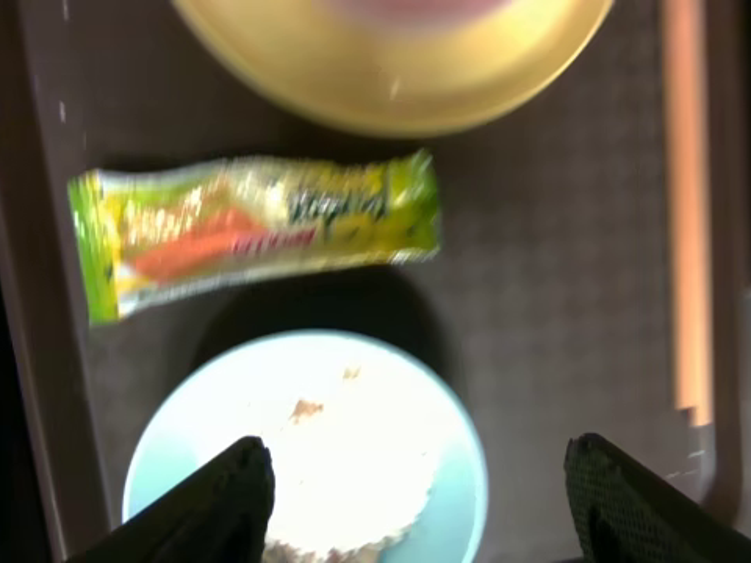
To keep away from the light blue bowl @ column 240, row 388, should the gripper head left or head right?
Answer:
right
Quick one: left or right to line the gripper up with the snack wrapper?
Answer:
left
relative to the snack wrapper, is the light blue bowl @ column 240, row 388 down or up in the photo
Answer:
down
Would the gripper's fingertips pass the light blue bowl @ column 240, row 388 on a forward move of 7in? Answer yes or no.
Answer:
yes
So if the arm pushes the gripper 10in forward, do the fingertips end up past the snack wrapper or not? Answer yes or no.
Answer:
yes
